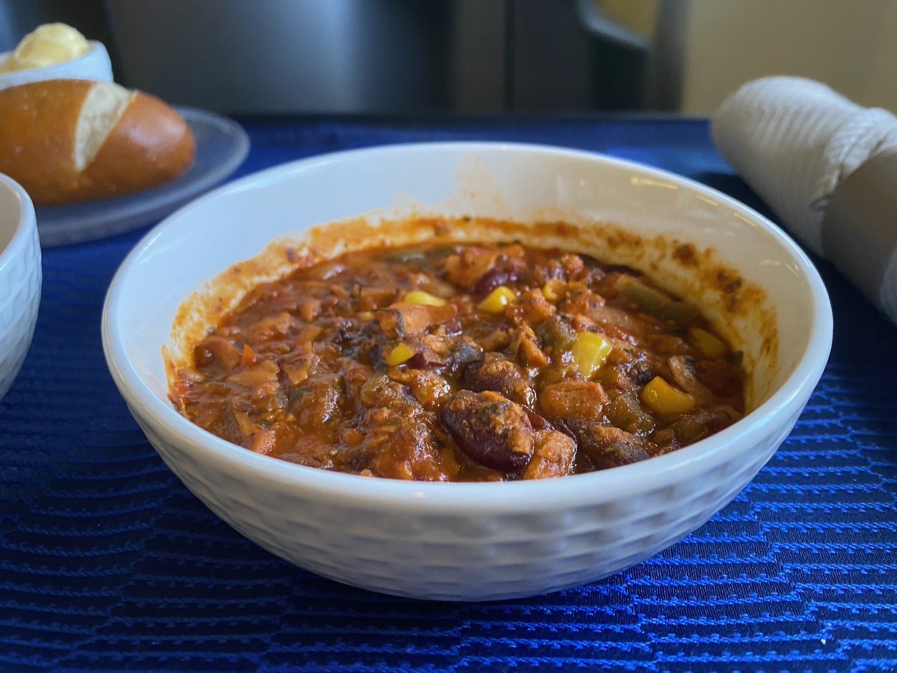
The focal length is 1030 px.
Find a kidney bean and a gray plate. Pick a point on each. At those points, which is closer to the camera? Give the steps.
Kidney bean: pixel (490, 430), depth: about 19.8 cm
Gray plate: pixel (153, 201), depth: about 32.9 cm
Comparison: 19.8 < 32.9
Closer to the camera: kidney bean
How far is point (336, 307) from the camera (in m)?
0.26
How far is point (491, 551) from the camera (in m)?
0.16
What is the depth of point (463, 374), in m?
0.23
